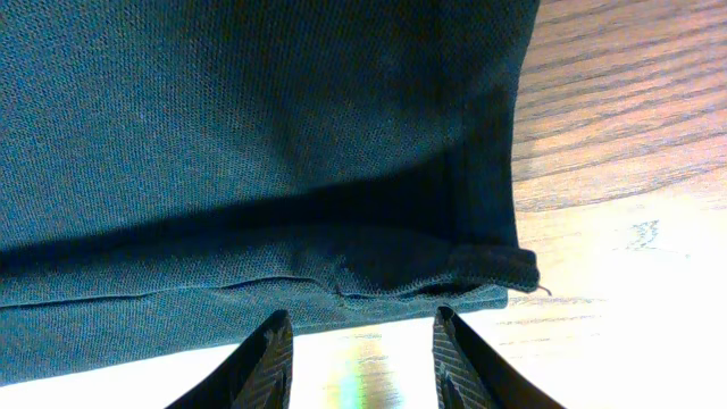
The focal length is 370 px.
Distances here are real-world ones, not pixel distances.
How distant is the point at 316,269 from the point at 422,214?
0.040 meters

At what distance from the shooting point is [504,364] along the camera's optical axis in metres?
0.065

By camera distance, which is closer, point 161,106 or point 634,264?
point 161,106

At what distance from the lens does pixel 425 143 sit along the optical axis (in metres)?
0.112

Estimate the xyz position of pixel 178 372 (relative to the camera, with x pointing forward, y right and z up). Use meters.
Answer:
(0.185, -0.092, -0.086)

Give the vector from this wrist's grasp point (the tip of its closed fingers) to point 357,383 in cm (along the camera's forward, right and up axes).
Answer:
(11.2, -0.1, -6.7)

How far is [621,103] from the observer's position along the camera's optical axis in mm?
108

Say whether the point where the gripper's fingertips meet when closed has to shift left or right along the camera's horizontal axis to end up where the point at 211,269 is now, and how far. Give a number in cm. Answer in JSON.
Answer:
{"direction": "left", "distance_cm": 5.1}

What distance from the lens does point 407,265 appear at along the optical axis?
0.120 m

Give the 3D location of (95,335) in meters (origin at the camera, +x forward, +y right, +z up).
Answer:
(0.154, -0.112, -0.056)

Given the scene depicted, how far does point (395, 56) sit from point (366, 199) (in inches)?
1.84

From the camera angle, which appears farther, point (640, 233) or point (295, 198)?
point (640, 233)

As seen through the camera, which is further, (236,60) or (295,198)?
(295,198)

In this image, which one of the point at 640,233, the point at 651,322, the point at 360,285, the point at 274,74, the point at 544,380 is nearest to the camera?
the point at 274,74

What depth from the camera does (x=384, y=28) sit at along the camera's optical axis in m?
0.093

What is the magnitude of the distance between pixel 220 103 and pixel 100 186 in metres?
0.052

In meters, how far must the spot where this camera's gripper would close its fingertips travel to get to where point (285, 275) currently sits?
0.044

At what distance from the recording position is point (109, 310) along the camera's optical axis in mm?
147

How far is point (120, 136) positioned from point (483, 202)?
112 mm

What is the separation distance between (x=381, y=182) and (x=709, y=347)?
23.0cm

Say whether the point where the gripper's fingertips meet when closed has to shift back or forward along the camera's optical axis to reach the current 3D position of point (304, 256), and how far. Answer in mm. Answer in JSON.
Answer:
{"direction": "forward", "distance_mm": 29}

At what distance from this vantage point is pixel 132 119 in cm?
10.3

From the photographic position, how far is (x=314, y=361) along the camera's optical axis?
0.188 m

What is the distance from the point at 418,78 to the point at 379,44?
1.4 cm

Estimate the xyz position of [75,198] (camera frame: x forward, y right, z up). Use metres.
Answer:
(0.117, -0.091, 0.001)

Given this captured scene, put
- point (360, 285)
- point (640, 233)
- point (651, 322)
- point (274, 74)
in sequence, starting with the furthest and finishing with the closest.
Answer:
1. point (651, 322)
2. point (640, 233)
3. point (360, 285)
4. point (274, 74)

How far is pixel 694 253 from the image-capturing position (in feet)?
0.510
